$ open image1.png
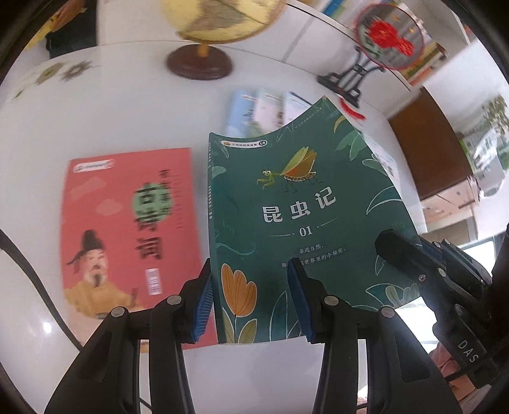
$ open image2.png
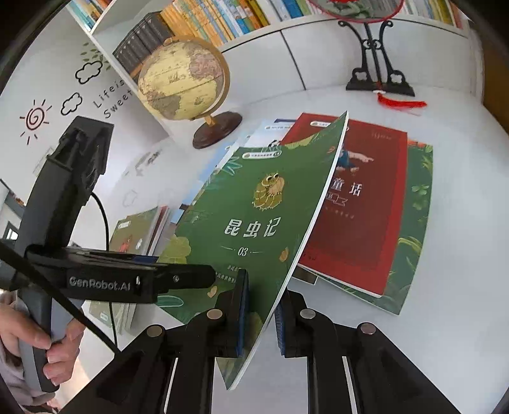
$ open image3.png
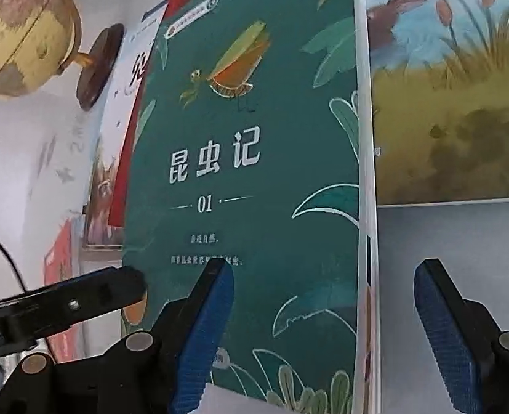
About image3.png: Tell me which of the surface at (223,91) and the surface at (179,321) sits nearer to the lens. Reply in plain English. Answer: It looks like the surface at (179,321) is nearer.
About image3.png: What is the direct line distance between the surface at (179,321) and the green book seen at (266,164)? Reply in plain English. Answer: 3.0 in
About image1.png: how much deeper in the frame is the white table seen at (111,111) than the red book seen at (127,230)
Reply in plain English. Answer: Roughly 1.4 in.
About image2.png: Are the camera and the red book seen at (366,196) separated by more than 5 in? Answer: Yes.
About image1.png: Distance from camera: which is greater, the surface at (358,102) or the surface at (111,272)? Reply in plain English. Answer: That would be the surface at (358,102).
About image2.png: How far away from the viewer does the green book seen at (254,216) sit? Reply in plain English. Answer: 6.9 in.
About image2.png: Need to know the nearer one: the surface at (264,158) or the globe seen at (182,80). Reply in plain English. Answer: It's the surface at (264,158).
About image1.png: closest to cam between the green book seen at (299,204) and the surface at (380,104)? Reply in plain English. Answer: Closer: the green book seen at (299,204)
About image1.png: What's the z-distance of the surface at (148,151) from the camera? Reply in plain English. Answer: It's about 8.3 in away.
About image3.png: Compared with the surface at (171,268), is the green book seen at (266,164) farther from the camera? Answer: No.
